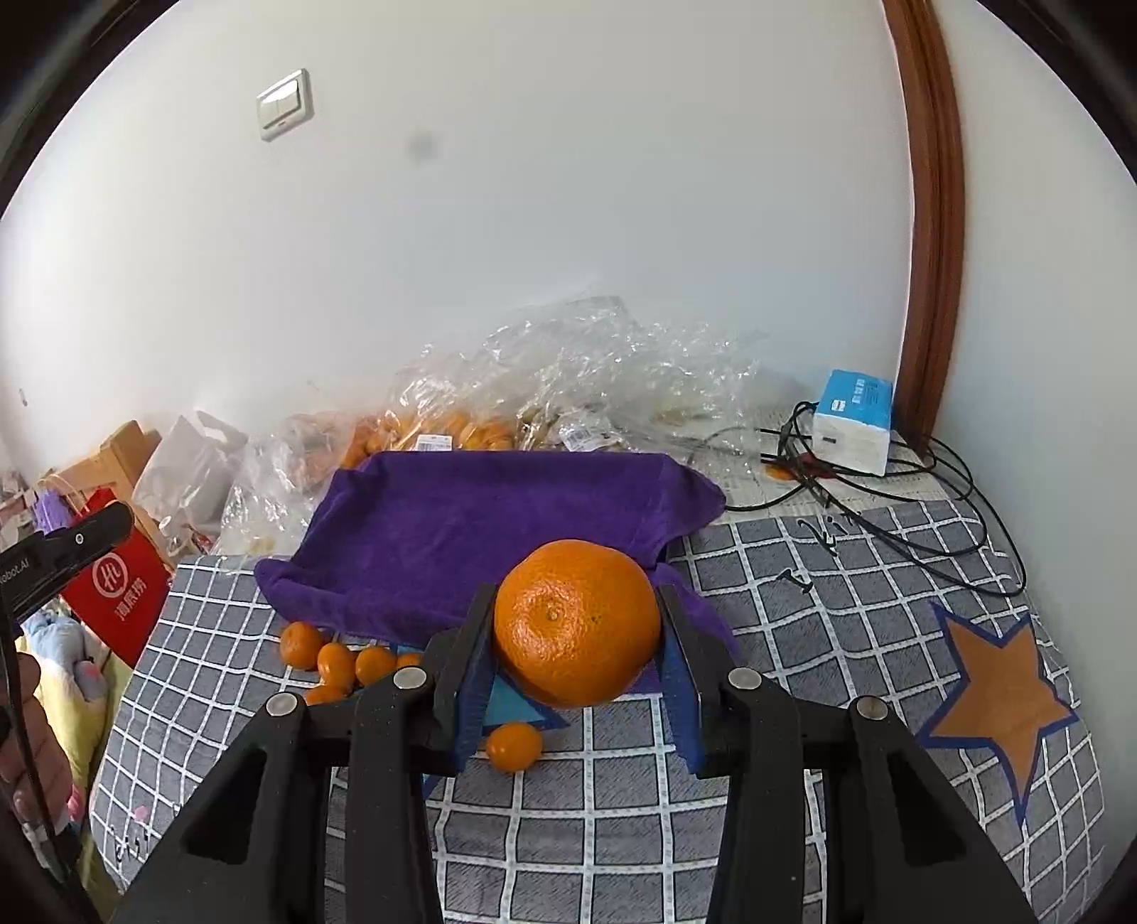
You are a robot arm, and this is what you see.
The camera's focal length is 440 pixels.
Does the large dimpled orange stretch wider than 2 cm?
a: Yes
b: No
a
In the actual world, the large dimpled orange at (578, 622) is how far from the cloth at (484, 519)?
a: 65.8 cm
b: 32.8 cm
b
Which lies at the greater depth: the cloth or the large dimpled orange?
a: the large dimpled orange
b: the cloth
b
